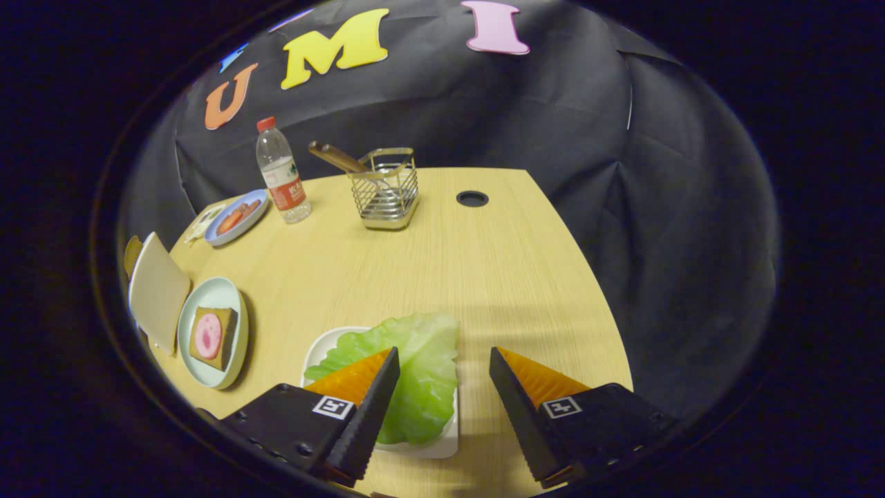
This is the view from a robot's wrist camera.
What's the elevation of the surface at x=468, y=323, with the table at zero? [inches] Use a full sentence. Relative to the table, the height of the surface at x=468, y=323 is 0.0 inches.
